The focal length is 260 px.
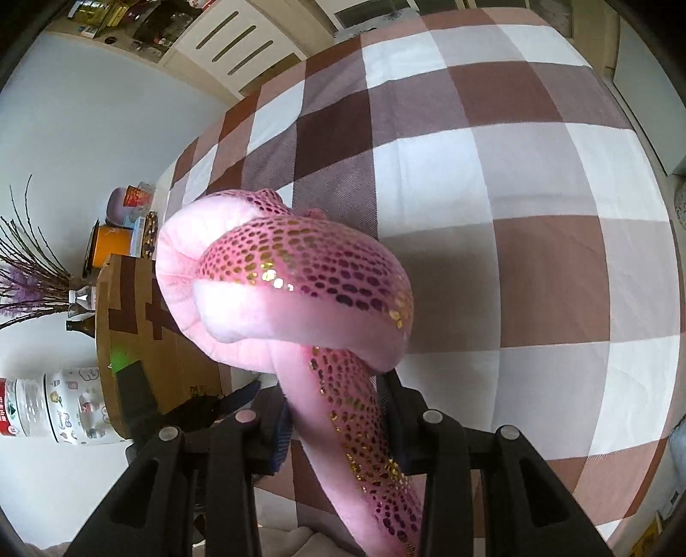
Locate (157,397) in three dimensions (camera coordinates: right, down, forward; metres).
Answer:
(-0.218, 0.124, 0.246)

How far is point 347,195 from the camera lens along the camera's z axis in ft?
0.799

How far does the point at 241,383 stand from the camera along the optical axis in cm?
30.7

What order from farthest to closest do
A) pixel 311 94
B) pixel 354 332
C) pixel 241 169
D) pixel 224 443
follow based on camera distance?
pixel 241 169
pixel 311 94
pixel 354 332
pixel 224 443

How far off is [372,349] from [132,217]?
2.829 ft

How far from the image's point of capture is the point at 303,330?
0.268 ft

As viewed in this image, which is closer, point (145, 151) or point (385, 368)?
point (385, 368)

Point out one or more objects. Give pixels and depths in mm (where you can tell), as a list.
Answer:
- pink plush snake (292, 291): 79 mm
- bed stand tins (52, 407)
- white cabinet (240, 47)

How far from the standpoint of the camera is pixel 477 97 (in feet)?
0.570

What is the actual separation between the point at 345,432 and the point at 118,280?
31.0 cm

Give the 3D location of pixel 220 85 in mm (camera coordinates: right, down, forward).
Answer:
(-529, -947, 810)

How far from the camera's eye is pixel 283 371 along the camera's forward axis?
0.291 ft

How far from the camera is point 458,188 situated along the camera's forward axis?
0.188 metres

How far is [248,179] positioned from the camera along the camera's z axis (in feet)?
1.081

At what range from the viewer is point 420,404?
8.6 cm

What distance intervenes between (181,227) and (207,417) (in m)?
0.198

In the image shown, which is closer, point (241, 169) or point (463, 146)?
point (463, 146)

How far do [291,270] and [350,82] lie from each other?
313 mm
